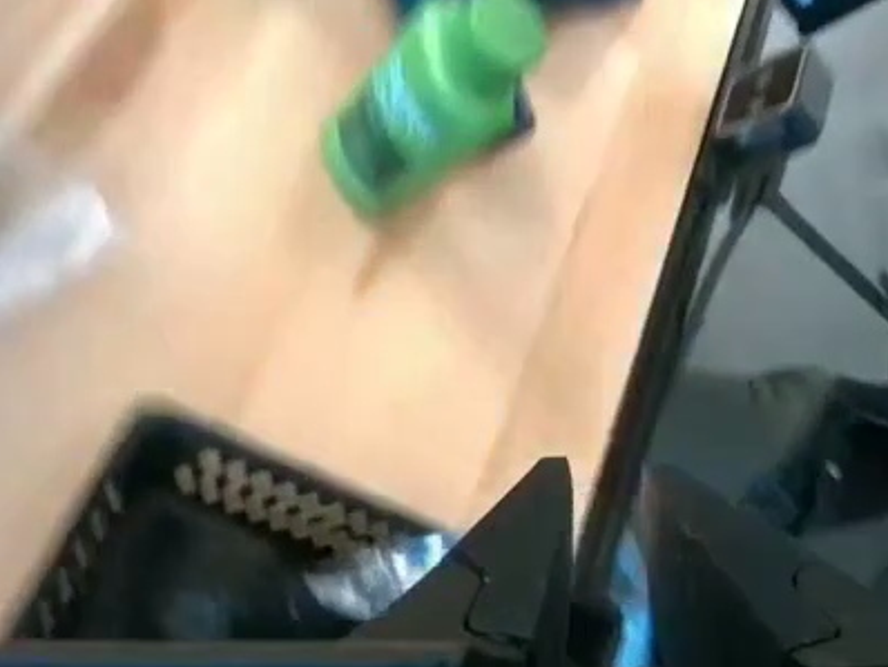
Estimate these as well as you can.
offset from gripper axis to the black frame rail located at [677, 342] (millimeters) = right: 56 / down: 51
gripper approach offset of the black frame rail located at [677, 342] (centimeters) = 22.9
